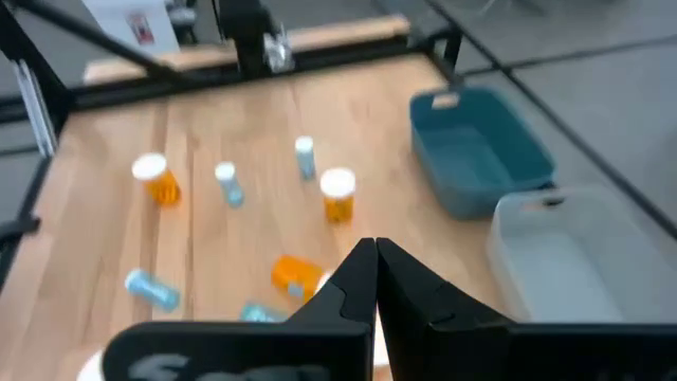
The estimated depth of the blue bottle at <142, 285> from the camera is 39.8 centimeters.
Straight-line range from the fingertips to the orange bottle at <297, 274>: 29.1 centimeters.
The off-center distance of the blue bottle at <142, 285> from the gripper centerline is 24.2 centimeters to the left.
